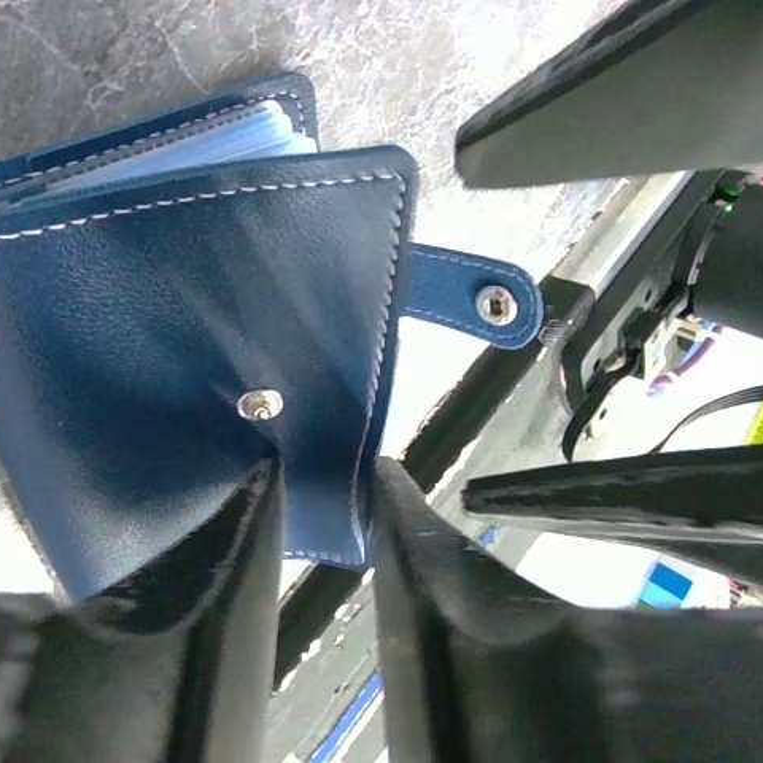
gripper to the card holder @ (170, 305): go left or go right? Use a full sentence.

With the gripper as reference, the card holder @ (170, 305) sits to the left.

